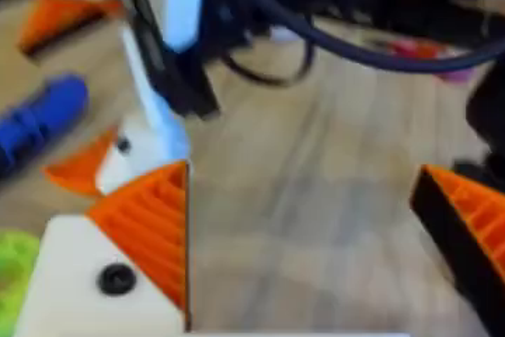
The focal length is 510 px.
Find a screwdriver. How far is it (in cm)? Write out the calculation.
Pixel: (17, 132)
Opposite edges: (1, 118), (34, 159)
Apparent span = √((34 − 1)² + (159 − 118)²) = 53 px
Actual span ≈ 4.8 cm
Depth = focal length × actual span ÷ apparent span = 510 × 4.8 ÷ 53 = 46.2 cm
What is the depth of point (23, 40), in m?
0.382
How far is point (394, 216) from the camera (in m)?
0.475
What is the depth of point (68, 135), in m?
0.547
